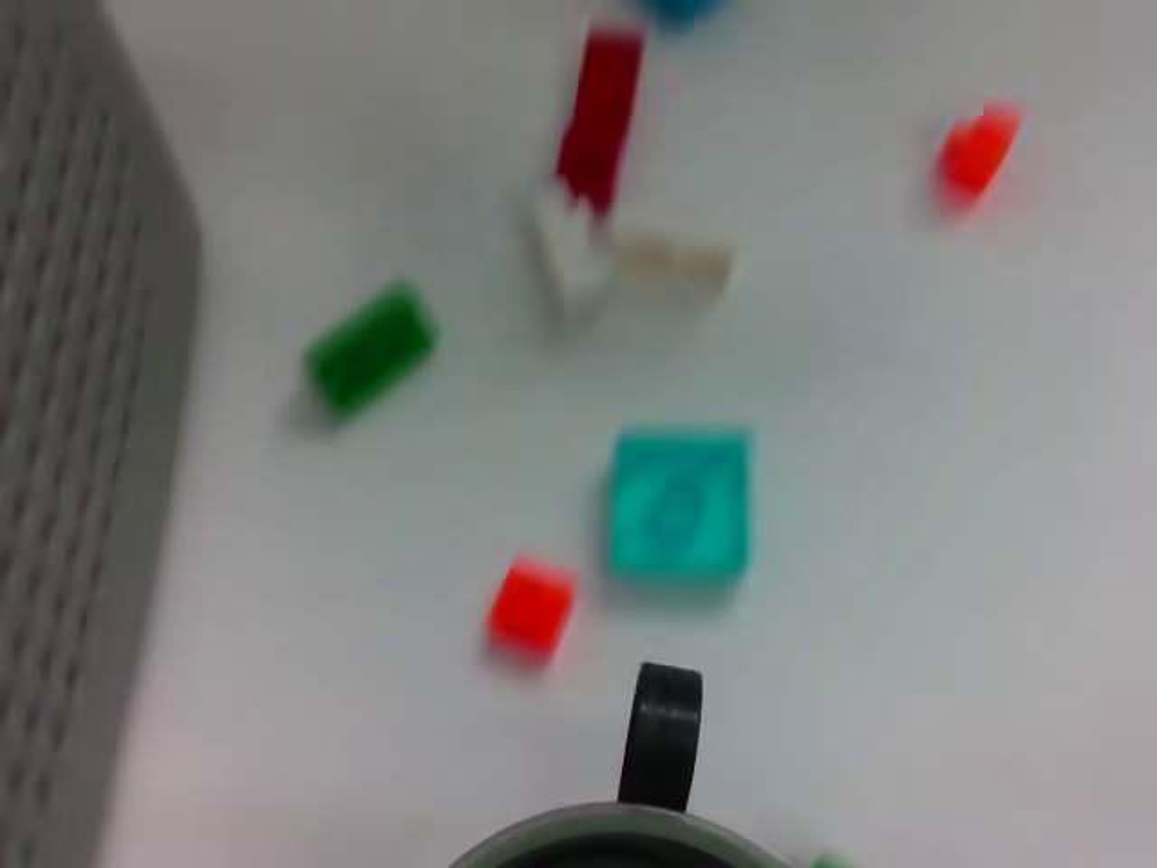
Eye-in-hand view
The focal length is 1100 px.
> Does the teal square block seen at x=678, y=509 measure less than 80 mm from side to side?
Yes
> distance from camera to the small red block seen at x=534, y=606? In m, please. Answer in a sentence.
The distance between the lens and the small red block seen at x=534, y=606 is 0.258 m.
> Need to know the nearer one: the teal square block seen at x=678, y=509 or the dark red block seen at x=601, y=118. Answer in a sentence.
When the teal square block seen at x=678, y=509 and the dark red block seen at x=601, y=118 are compared by distance to the camera, the closer is the teal square block.
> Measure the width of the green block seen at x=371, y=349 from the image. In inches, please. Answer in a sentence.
The breadth of the green block seen at x=371, y=349 is about 0.8 in.
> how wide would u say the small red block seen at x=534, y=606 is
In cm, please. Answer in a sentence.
From the image, the width of the small red block seen at x=534, y=606 is estimated at 1.7 cm.
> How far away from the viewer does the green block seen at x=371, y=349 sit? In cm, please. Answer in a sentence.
The green block seen at x=371, y=349 has a depth from the camera of 28.8 cm.
